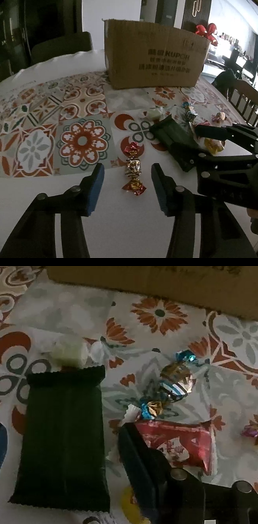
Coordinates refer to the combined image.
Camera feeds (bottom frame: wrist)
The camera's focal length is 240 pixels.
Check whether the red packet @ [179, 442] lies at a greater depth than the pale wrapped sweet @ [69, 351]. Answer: no
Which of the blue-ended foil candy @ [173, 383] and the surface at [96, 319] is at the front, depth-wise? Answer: the blue-ended foil candy @ [173, 383]
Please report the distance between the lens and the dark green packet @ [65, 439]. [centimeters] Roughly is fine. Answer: 13 cm
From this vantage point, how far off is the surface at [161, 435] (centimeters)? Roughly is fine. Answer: 13 cm
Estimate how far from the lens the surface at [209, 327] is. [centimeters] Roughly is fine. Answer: 21 cm
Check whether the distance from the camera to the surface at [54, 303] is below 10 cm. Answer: no
